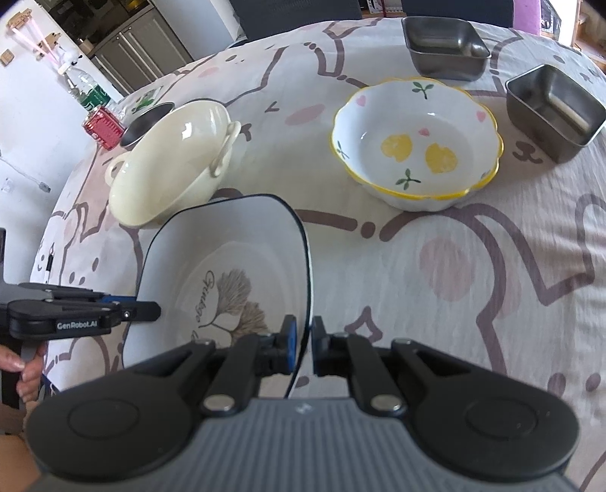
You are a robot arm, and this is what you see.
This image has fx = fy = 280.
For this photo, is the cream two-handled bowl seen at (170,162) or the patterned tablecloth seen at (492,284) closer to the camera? It looks like the patterned tablecloth is nearer.
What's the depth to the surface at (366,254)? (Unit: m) Roughly 0.226 m.
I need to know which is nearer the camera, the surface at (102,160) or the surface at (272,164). The surface at (272,164), by the look of it.
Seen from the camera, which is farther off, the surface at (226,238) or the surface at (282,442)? The surface at (226,238).
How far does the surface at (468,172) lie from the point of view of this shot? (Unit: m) About 0.215 m from the camera.
